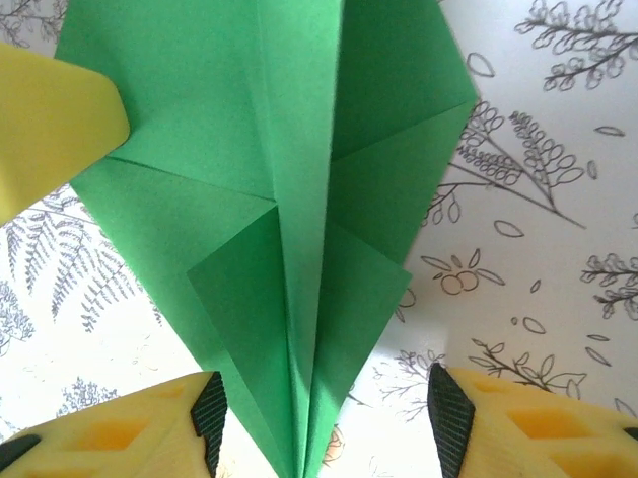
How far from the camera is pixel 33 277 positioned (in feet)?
0.584

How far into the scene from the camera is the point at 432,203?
96mm

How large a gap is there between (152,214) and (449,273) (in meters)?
0.084

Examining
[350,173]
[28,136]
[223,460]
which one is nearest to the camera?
[28,136]

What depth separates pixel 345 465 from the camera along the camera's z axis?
12.3 centimetres

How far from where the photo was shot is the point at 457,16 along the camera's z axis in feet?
0.281

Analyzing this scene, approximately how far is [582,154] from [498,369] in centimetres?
5.3

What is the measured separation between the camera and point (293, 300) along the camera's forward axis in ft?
0.339

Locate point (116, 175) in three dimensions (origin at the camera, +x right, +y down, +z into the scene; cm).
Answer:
(-5.8, -1.8, 11.4)

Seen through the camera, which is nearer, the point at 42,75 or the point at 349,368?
the point at 42,75

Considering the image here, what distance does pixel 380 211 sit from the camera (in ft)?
0.329

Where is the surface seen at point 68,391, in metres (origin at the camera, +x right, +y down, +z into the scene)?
(-0.117, 0.071, 0.184)

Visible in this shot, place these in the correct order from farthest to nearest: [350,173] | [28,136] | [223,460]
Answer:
[223,460] > [350,173] > [28,136]

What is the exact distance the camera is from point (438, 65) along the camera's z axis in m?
0.089

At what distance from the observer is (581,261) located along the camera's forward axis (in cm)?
8.5

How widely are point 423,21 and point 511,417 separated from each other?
83 millimetres

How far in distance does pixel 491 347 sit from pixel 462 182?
0.041 metres

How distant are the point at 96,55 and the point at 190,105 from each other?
28 mm

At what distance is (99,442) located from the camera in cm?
6.8

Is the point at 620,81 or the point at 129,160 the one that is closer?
the point at 620,81

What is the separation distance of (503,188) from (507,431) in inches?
2.02

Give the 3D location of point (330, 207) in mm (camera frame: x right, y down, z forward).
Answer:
(3, -8, 103)

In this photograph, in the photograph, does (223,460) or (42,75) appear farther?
(223,460)
